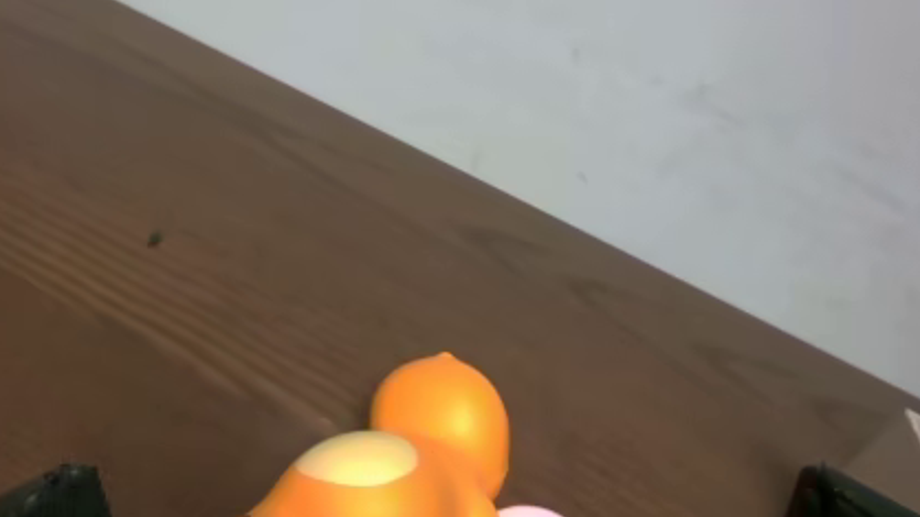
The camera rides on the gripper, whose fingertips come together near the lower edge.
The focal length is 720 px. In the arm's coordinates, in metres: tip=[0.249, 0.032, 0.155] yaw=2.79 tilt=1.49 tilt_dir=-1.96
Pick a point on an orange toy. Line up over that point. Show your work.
Orange toy: at (388, 502)
Where the gripper would land: below the picture
Offset right in the picture ≈ 0.027 m
Offset up in the picture ≈ 0.082 m
Picture right, in the arm's axes = (cos(yaw), sin(yaw)) = (cos(2.79), sin(2.79)) = (-0.939, 0.344)
Picture up, in the arm's axes = (-sin(yaw), cos(yaw)) = (-0.344, -0.939)
Move = offset right * picture right + offset up * picture up = 0.027 * (-0.939, 0.344) + 0.082 * (-0.344, -0.939) = (-0.054, -0.068) m
New position = tip + move = (0.249, 0.032) + (-0.054, -0.068) = (0.195, -0.036) m
Length of the move = sqrt((-0.054)^2 + (-0.068)^2) = 0.087 m
Lined up before the move (within 0.02 m)? 0.087 >= 0.02, so no
